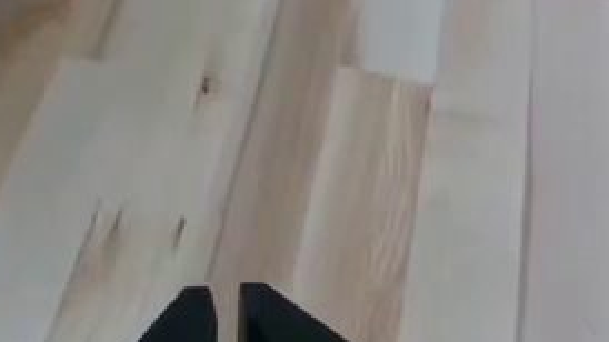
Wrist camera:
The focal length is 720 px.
Comparing the spot at pixel (47, 256) and the spot at pixel (5, 14), the more distant object is the spot at pixel (5, 14).
Comparing the spot at pixel (410, 78) and the spot at pixel (50, 189), the more distant object is the spot at pixel (410, 78).
From the viewpoint of this photo, the spot at pixel (354, 278) is 12 inches away.
From where the picture was taken, the spot at pixel (278, 192) is about 12 inches away.
The depth of the spot at pixel (596, 265) is 13 inches.
The straight-line distance between the spot at pixel (47, 256) and the spot at pixel (410, 78) is 7 inches.
